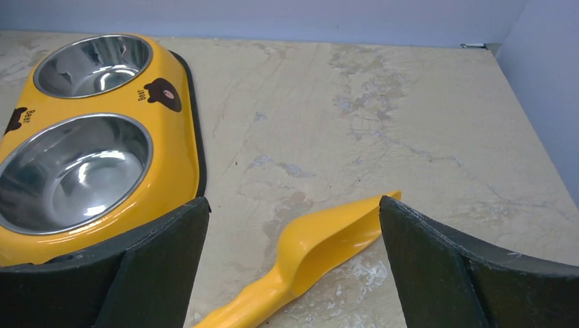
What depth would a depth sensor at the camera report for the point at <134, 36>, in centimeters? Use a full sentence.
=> Along the camera's viewing axis, the point at <134, 36> is 40.5 centimeters out.
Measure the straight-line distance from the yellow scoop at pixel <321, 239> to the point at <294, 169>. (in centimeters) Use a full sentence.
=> Measured point to point, the yellow scoop at pixel <321, 239> and the point at <294, 169> are 12.5 centimeters apart.
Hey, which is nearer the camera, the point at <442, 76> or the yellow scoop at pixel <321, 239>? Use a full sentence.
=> In the depth comparison of the point at <442, 76> and the yellow scoop at pixel <321, 239>, the closer one is the yellow scoop at pixel <321, 239>.
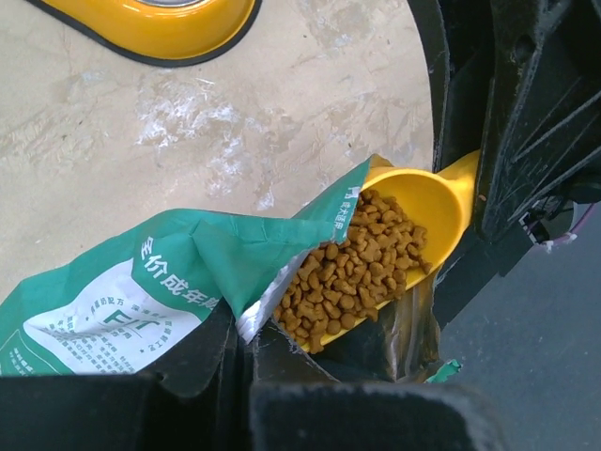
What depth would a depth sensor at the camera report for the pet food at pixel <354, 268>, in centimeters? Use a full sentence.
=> Along the camera's viewing axis, the pet food at pixel <354, 268> is 17.3 centimeters out.
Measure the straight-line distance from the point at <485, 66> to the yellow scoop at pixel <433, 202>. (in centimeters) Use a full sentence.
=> Measured point to point, the point at <485, 66> and the yellow scoop at pixel <433, 202> are 6.9 centimeters apart.
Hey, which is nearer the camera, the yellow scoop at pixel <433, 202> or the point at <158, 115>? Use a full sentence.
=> In the depth comparison of the yellow scoop at pixel <433, 202> and the point at <158, 115>, the closer one is the yellow scoop at pixel <433, 202>.
